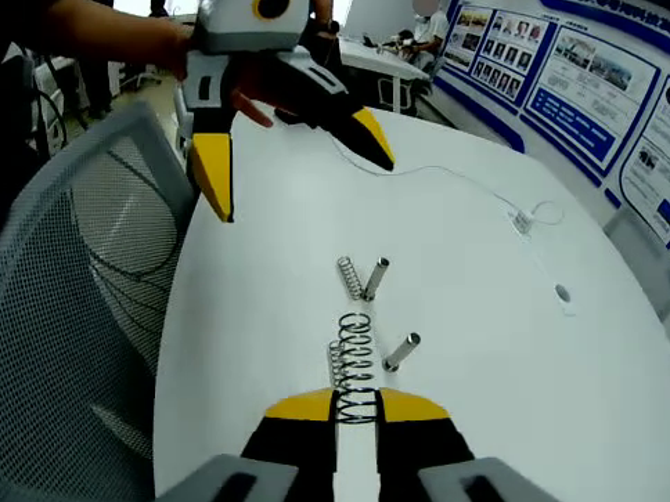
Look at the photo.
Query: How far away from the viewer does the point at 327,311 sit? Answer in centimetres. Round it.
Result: About 30 cm.
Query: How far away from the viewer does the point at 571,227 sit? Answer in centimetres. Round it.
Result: About 62 cm.
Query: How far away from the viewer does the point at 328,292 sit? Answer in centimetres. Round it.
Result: About 32 cm.
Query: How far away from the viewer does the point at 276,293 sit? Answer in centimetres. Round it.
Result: About 30 cm.
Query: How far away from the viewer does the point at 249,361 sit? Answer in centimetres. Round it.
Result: About 24 cm.
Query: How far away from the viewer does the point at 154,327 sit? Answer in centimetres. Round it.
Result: About 28 cm.
